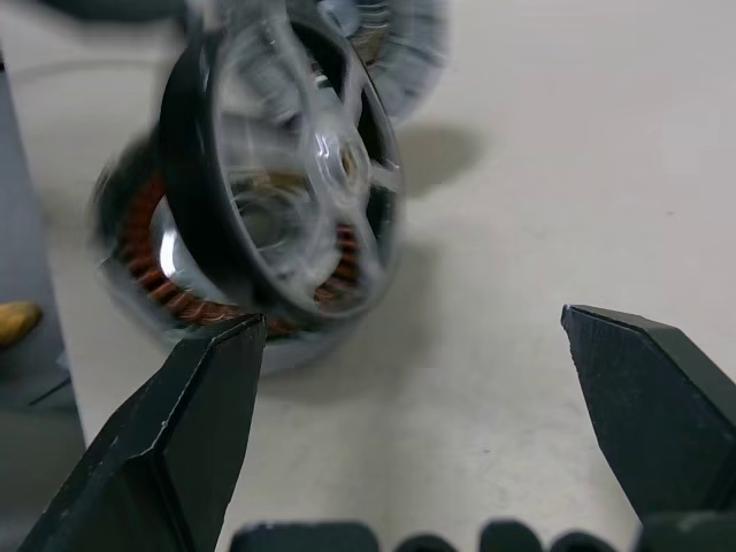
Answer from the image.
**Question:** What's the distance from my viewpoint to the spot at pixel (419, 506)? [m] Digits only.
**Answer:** 0.133

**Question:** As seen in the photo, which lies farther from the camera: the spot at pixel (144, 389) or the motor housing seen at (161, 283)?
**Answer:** motor housing seen at (161, 283)

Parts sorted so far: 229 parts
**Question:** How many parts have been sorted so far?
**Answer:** So far, 229 parts have been sorted.

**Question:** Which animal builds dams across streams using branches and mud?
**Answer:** The beaver.

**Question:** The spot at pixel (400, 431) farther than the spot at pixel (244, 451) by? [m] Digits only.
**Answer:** 0.058

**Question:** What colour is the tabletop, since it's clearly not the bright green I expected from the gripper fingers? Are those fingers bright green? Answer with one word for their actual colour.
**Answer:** Black

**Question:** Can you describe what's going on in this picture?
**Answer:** A pale tabletop is seen from between two dark gripper fingers. On the left are round metal parts that look like pieces of an electric motor, including a ring of copper-coloured windings and a blurry spoked cover with a black rim. Another round grey part sits partly out of view at the top.

